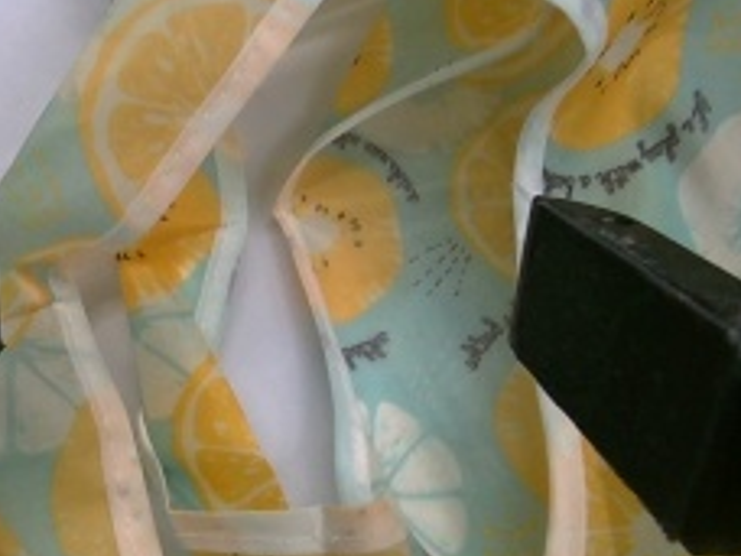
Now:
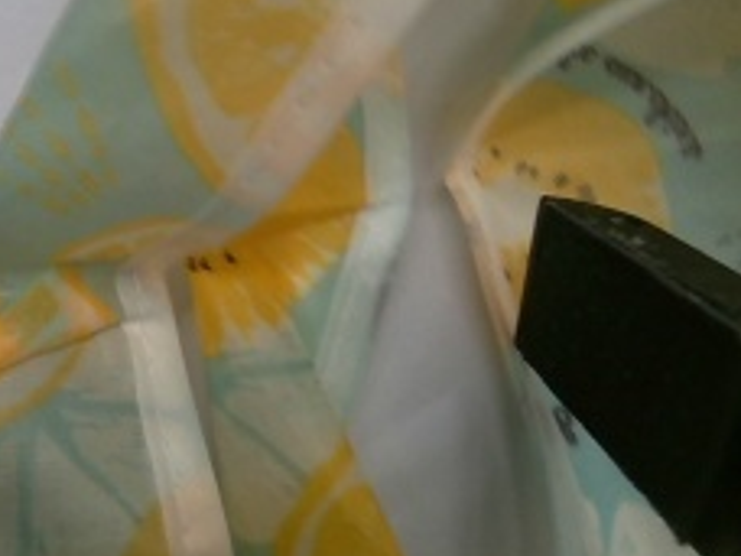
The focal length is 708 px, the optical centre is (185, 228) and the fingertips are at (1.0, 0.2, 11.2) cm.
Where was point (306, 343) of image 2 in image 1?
[188, 303]
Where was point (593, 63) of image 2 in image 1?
[358, 146]
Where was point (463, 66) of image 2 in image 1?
[277, 141]
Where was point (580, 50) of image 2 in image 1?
[348, 137]
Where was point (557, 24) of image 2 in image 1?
[334, 121]
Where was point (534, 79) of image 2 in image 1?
[319, 153]
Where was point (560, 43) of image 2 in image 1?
[334, 127]
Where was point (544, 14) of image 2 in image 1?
[327, 115]
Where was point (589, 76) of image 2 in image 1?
[355, 153]
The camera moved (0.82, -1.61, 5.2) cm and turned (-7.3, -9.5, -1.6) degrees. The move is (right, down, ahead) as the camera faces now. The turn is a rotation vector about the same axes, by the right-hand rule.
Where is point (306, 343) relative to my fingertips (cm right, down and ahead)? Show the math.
Match in image 1: (188, 303)
Lens distortion: small
Corrected for the turn = (188, 303) rotated by (7.3, 9.5, 1.6) degrees = (306, 214)
Shift in y = 214 - 343 = -129 px
Pixels from centre = 214 - 228 = -14 px
Depth = (focal length × move down - pixels from centre × move ahead) / shift = (708 × (-1.61) - (-14) × 5.2) / (-129) = (-1139.88 - (-72.8)) / (-129) = -1067.08 / (-129) = 8.3 cm
Right of the camera = (x - centre x) × depth / focal length = (306 - 185) × 8.3 / 708 = 1.4 cm
Down from the camera = (y - centre y) × depth / focal length = (343 - 228) × 8.3 / 708 = 1.3 cm
Offset = (right, down, depth) - fingertips = (1.4, 1.3, 8.3) - (1.0, 0.2, 11.2) = (0.4, 1.1, -2.9) cm
Would closing now pinch that exact spot? maybe
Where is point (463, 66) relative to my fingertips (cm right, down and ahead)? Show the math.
Match in image 1: (277, 141)
Lens distortion: small
Corrected for the turn = (277, 141) rotated by (7.3, 9.5, 1.6) degrees = (408, 47)
Shift in x = 408 - 463 = -55 px
Pixels from centre = 408 - 185 = 223 px
Depth = (focal length × move right - pixels from centre × move ahead) / shift = (708 × 0.82 - 223 × 5.2) / (-55) = (580.56 - 1159.6) / (-55) = -579.04 / (-55) = 10.5 cm
Right of the camera = (x - centre x) × depth / focal length = (463 - 185) × 10.5 / 708 = 4.1 cm
Down from the camera = (y - centre y) × depth / focal length = (66 - 228) × 10.5 / 708 = -2.4 cm
Offset = (right, down, depth) - fingertips = (4.1, -2.4, 10.5) - (1.0, 0.2, 11.2) = (3.1, -2.6, -0.7) cm
Would closing now pinch that exact spot? no
